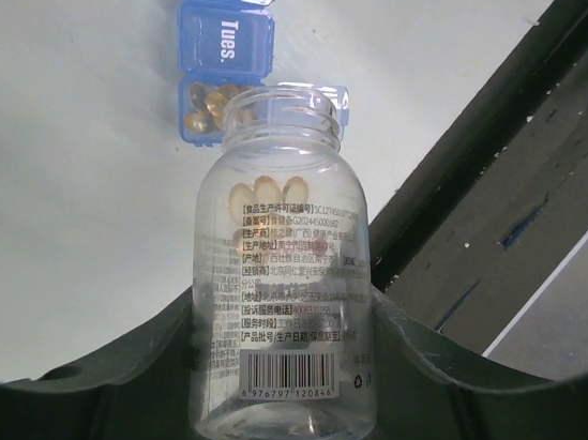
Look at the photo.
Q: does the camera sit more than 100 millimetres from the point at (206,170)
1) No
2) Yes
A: 2
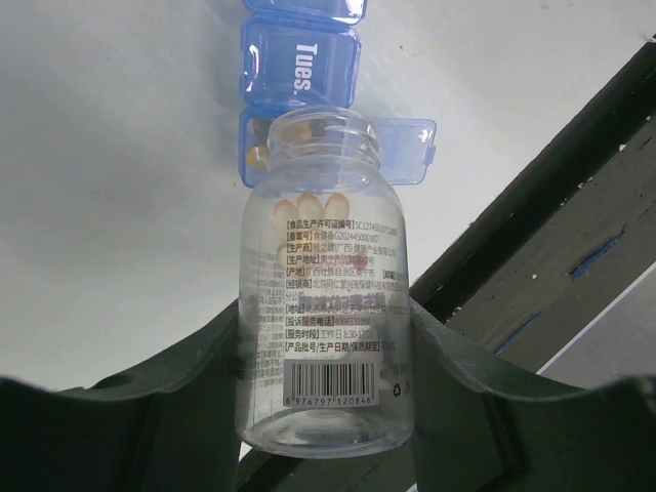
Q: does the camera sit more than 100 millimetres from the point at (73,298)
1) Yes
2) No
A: 1
